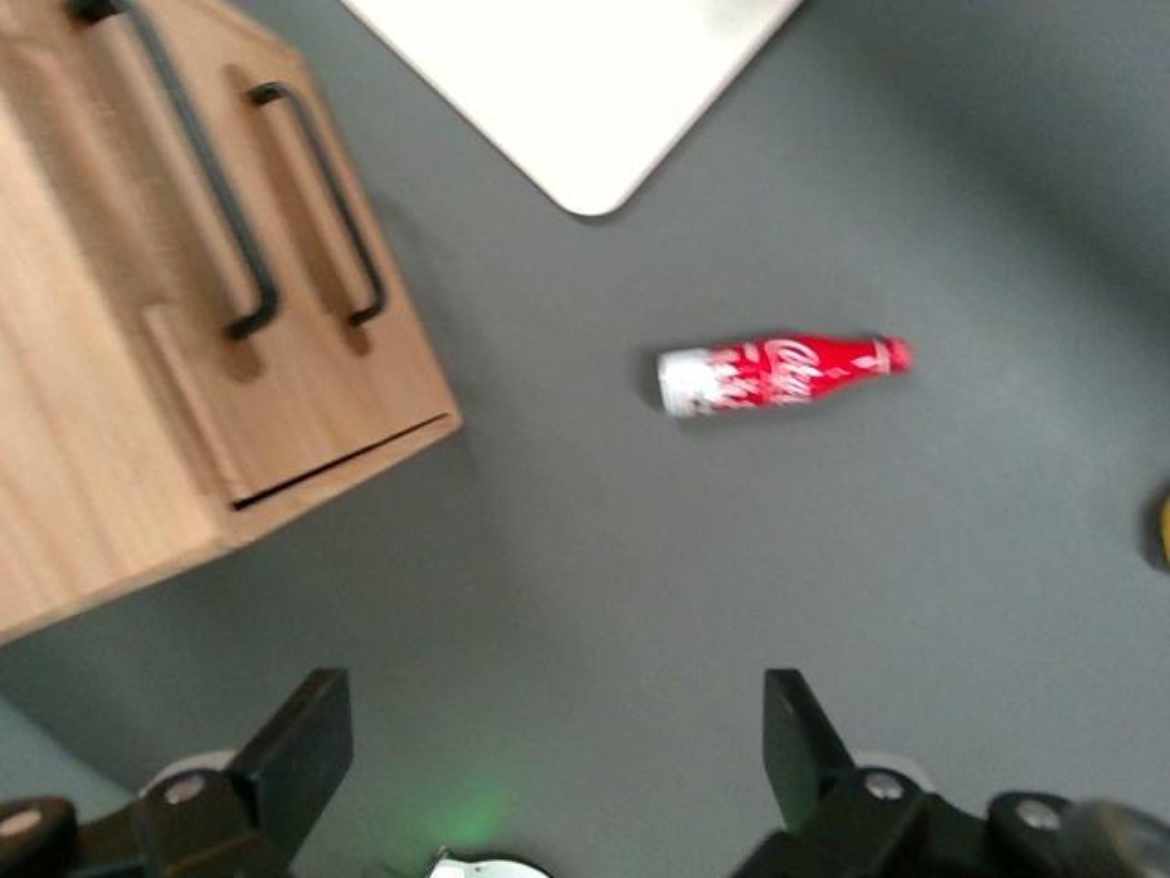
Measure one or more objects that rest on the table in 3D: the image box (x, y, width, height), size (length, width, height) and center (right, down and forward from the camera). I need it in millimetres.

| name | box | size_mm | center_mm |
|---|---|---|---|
| red coca-cola bottle | [658, 335, 254, 82] | [193, 51, 51] | [158, -57, 564] |

